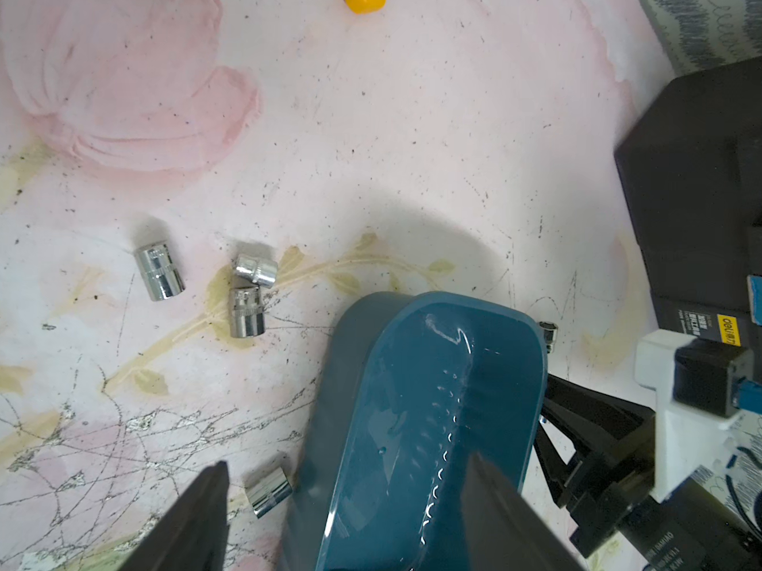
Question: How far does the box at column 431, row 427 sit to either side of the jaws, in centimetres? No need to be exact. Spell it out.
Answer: right: seven centimetres

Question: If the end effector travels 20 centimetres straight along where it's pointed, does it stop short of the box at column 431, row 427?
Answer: no

